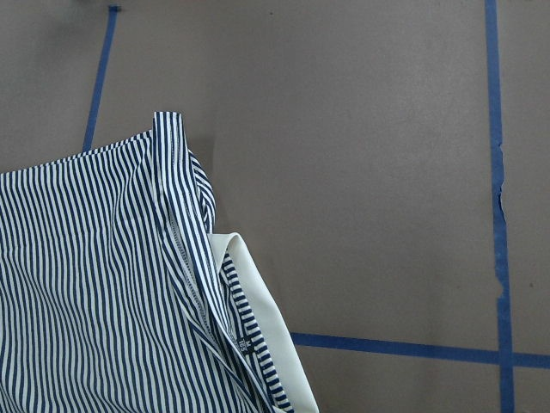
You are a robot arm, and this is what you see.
[request] Is pixel (509, 129) at less than 20 centimetres from the camera? Yes or no?
[reply] No.
[request] Is pixel (327, 125) at less than 50 centimetres from the camera? Yes or no?
[reply] Yes.
[request] Is pixel (460, 46) at less than 60 centimetres from the camera? Yes or no?
[reply] Yes.
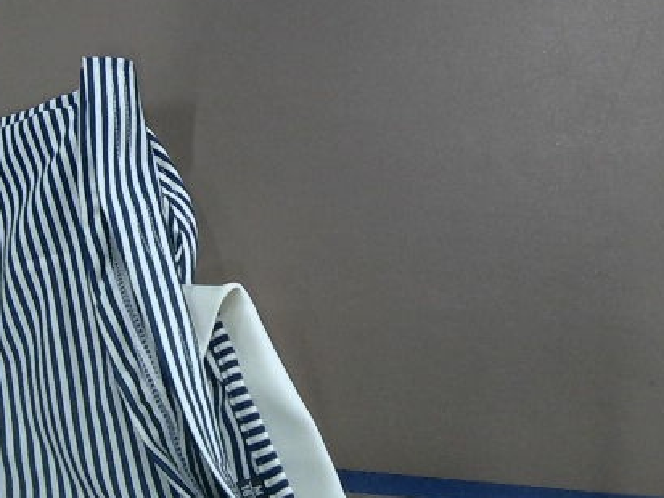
[request] Is pixel (602, 338) at less than 19 centimetres from the camera? Yes or no?
[reply] No.
[request] Is pixel (156, 347) at less than 47 centimetres from the camera? Yes or no?
[reply] Yes.
[request] Is pixel (352, 275) at less than 50 centimetres from the camera? Yes or no?
[reply] Yes.
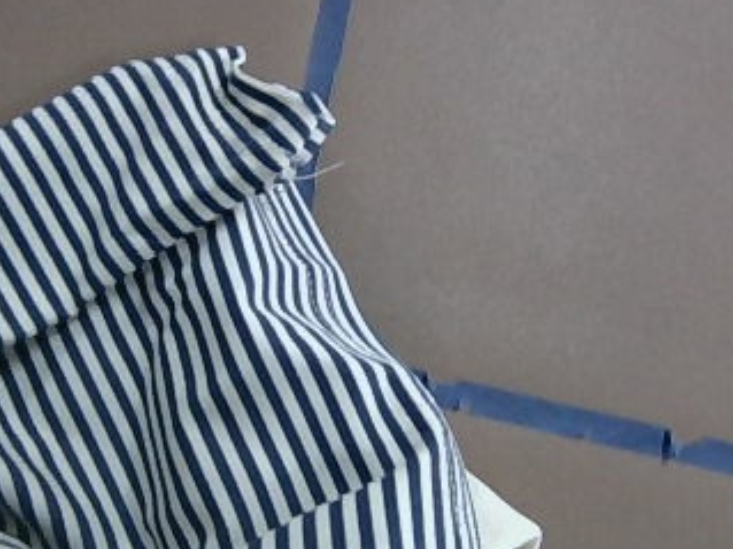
[request] Is pixel (201, 212) at less than 10 centimetres from the camera? Yes or no?
[reply] No.
[request] Is pixel (150, 529) at less than 60 centimetres from the camera? Yes or no?
[reply] Yes.
[request] Is pixel (437, 230) at less than 25 centimetres from the camera? Yes or no?
[reply] No.
